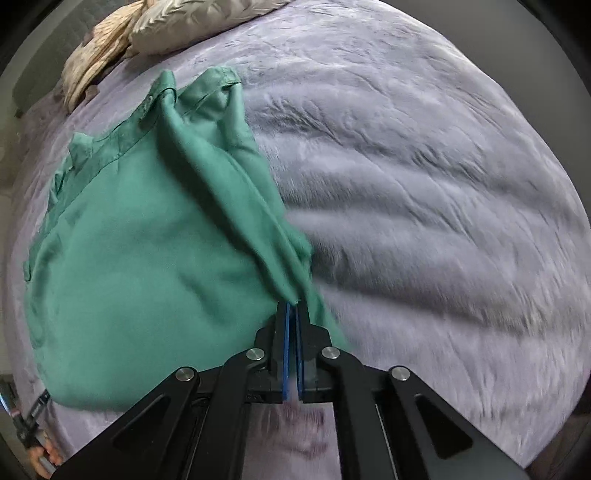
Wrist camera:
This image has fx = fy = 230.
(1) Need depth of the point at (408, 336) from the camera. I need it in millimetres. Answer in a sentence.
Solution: The camera sees the point at (408, 336) at a depth of 120 millimeters.
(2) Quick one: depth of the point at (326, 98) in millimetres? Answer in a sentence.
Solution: The distance between the camera and the point at (326, 98) comes out to 164 millimeters.
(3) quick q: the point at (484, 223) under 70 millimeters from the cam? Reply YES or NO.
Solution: NO
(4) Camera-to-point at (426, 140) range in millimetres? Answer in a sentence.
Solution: In this image, the depth of the point at (426, 140) is roughly 143 millimeters.
